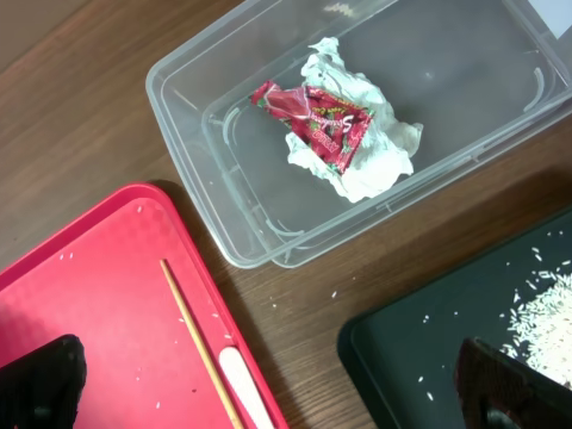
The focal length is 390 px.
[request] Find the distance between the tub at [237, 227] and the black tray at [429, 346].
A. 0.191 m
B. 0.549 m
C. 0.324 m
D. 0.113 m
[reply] A
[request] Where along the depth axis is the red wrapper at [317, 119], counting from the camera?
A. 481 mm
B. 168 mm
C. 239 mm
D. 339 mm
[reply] D
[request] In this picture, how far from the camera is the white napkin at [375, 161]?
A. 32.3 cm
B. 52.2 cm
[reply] A
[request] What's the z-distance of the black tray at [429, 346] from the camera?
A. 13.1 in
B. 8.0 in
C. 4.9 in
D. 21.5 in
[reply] A
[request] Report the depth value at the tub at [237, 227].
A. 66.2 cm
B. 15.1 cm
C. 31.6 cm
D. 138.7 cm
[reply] C
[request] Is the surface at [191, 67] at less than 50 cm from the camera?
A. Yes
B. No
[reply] A
